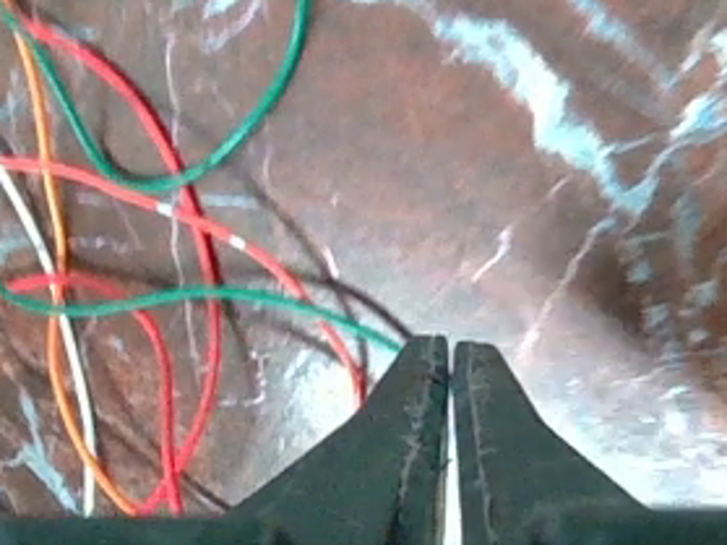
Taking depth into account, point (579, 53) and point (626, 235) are 30mm apart.
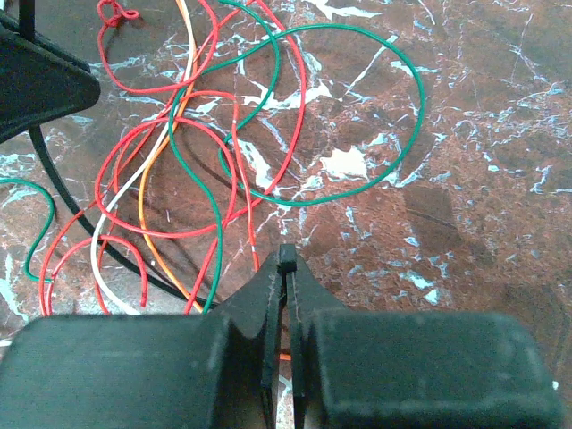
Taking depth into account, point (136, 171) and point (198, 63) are 63mm apart.
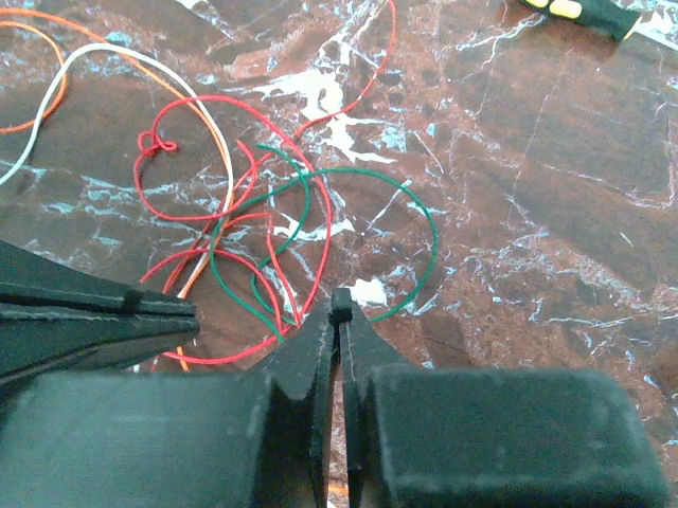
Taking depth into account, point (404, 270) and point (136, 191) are 152mm apart.
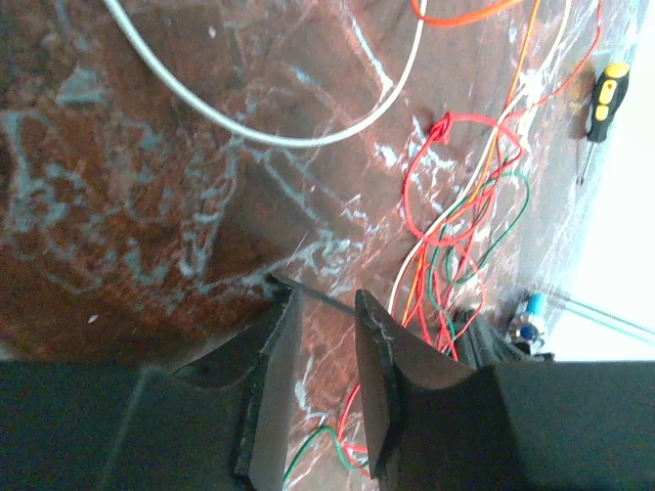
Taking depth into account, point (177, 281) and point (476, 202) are 197mm apart.
